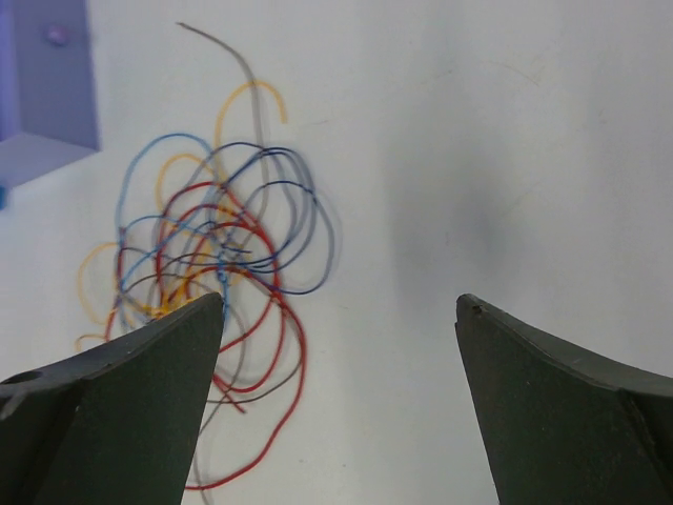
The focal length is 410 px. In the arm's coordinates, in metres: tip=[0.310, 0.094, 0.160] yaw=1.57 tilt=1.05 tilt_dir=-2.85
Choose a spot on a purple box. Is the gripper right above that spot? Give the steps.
Purple box: pixel (47, 100)
Spot straight below the gripper: (433, 296)
Gap right in the image ≈ -0.341 m
Gap up in the image ≈ 0.182 m
Image right, in the arm's axes = (cos(yaw), sin(yaw)) = (cos(1.57), sin(1.57)) = (0.001, 1.000)
Image up, in the arm's axes = (-sin(yaw), cos(yaw)) = (-1.000, 0.001)
Move = gap right × image right + gap up × image up = -0.341 × (0.001, 1.000) + 0.182 × (-1.000, 0.001) = (-0.182, -0.341) m
New position = tip + move = (0.310, 0.094) + (-0.182, -0.341) = (0.128, -0.247) m
Length of the move = √((-0.182)² + (-0.341)²) = 0.387 m
Lined up (within 0.02 m)? 0.387 ≥ 0.02, so no
